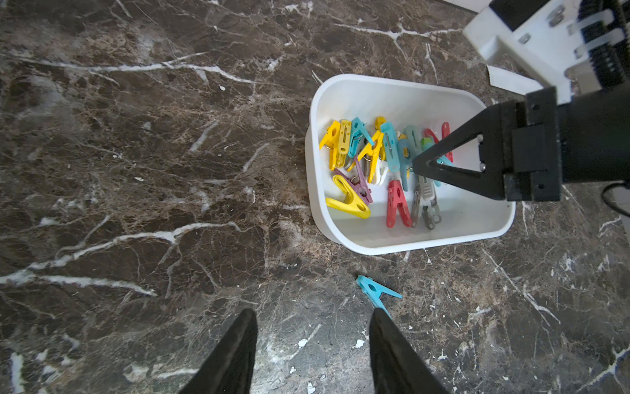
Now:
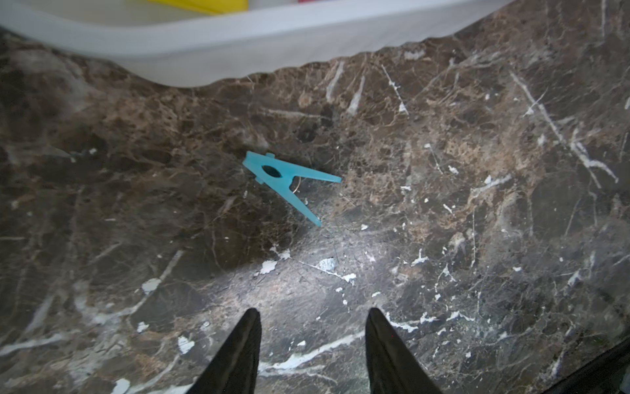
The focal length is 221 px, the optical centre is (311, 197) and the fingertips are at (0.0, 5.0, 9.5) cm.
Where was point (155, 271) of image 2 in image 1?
[306, 334]
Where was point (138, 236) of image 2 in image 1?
[303, 312]
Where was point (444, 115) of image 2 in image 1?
[450, 267]
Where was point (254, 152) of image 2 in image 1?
[362, 275]
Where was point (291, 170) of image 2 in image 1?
[380, 287]
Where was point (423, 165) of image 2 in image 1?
[441, 294]
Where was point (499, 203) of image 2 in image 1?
[486, 325]
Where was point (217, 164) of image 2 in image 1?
[343, 279]
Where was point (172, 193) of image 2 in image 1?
[322, 291]
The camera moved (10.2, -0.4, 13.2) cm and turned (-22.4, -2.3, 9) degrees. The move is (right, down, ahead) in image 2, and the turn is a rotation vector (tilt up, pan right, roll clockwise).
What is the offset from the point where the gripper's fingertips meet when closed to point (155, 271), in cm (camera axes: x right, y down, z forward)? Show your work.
In image 1: (306, 334)
Lens distortion: small
Corrected for the turn = (306, 334) rotated by (22.4, 2.3, -9) degrees = (327, 233)
Disparity in x = 327 - 155 = 172 px
Pixels from centre = 327 - 311 = 16 px
Depth = (focal length · move right - pixels from centre · move ahead) / disparity = (221 · 10.2 - 16 · 13.2) / 172 = (2254.2 - 211.2) / 172 = 2043 / 172 = 11.9 cm
Right of the camera ≈ -8.5 cm
Down from the camera ≈ 3.7 cm
From the fingertips = (right, down, depth) - fingertips = (-8.5, 3.7, 11.9) - (0.0, 5.0, 9.5) = (-8.5, -1.3, 2.4) cm
If I closed now, would that point be between the fingertips? no
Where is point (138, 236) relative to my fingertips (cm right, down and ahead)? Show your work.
In image 1: (303, 312)
Lens distortion: small
Corrected for the turn = (303, 312) rotated by (22.4, 2.3, -9) degrees = (322, 216)
Disparity in x = 322 - 138 = 184 px
Pixels from centre = 322 - 311 = 11 px
Depth = (focal length · move right - pixels from centre · move ahead) / disparity = (221 · 10.2 - 11 · 13.2) / 184 = (2254.2 - 145.2) / 184 = 2109 / 184 = 11.5 cm
Right of the camera = (x - centre x) · depth / focal length = (138 - 311) · 11.5 / 221 = -9.0 cm
Down from the camera = (y - centre y) · depth / focal length = (236 - 197) · 11.5 / 221 = 2.0 cm
From the fingertips = (right, down, depth) - fingertips = (-9.0, 2.0, 11.5) - (0.0, 5.0, 9.5) = (-9.0, -3.0, 2.0) cm
If I closed now, would that point be between the fingertips? no
